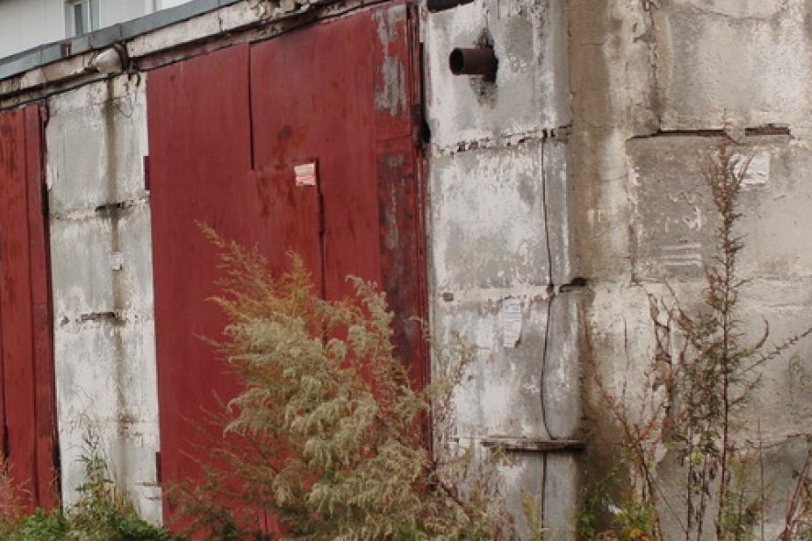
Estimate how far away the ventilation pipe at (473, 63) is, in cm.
836.7
